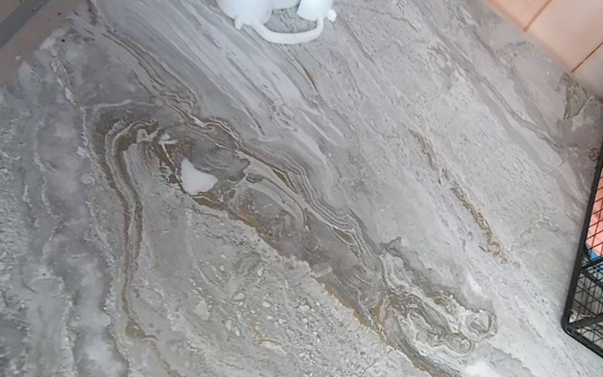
The point at (x=267, y=50) or the point at (x=444, y=354): which one is nearer the camera? Reply in plain English.
When the point at (x=267, y=50) and the point at (x=444, y=354) are compared by distance to the camera, the closer is the point at (x=444, y=354).
If you stretched a string from the point at (x=515, y=286) straight to the point at (x=444, y=354), how long would it be? Reply in plain English.
A string stretched from the point at (x=515, y=286) to the point at (x=444, y=354) would measure 3.5 inches.
Tell me how far into the scene the point at (x=515, y=286) sits, measured from the camera. Reply in plain English.
The point at (x=515, y=286) appears at a camera distance of 13.0 inches.
How far off is the point at (x=551, y=329) from whoever took this picture? Reply in plain English.
By my estimate, the point at (x=551, y=329) is 12.6 inches from the camera.
